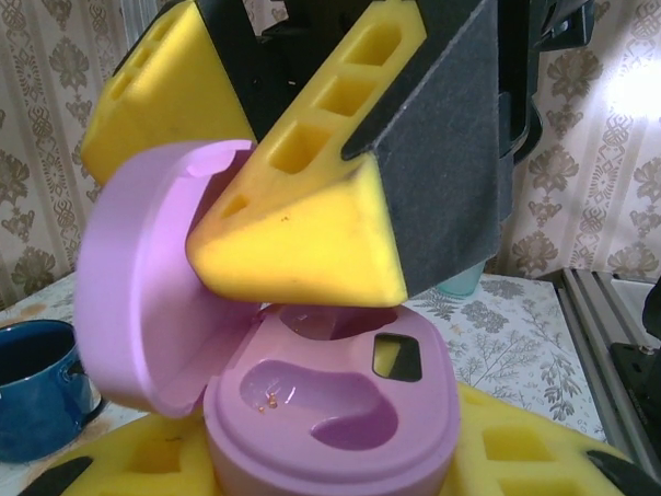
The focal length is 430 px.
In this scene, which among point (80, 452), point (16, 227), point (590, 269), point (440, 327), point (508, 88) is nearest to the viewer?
point (80, 452)

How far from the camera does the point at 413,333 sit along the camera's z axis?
7.9 cm

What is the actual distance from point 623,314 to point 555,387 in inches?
7.96

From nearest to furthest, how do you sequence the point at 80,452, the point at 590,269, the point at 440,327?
the point at 80,452 < the point at 440,327 < the point at 590,269

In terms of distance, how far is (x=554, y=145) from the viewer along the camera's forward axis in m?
0.62

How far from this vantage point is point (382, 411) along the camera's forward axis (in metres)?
0.06

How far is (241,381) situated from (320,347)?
15 millimetres

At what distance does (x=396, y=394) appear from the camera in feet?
0.21

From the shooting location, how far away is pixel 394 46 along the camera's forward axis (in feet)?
0.25

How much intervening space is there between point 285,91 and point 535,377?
0.41 m

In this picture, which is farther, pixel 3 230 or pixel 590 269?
pixel 590 269

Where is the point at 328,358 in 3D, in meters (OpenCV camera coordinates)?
(0.000, 0.018, 0.070)

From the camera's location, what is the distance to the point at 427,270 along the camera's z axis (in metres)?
0.08

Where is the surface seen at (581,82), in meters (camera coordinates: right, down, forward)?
(0.344, -0.226, 0.580)

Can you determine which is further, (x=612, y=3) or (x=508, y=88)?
(x=612, y=3)

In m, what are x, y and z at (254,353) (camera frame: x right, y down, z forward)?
(-0.012, 0.017, 0.070)

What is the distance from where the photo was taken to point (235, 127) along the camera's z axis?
15.4 centimetres

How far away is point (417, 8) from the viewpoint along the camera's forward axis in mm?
74

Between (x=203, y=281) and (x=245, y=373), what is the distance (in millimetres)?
22

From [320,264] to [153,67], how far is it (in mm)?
95

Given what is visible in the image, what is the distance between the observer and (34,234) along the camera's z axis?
1.971 feet

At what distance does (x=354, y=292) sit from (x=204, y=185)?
0.03 meters

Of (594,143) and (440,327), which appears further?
(594,143)
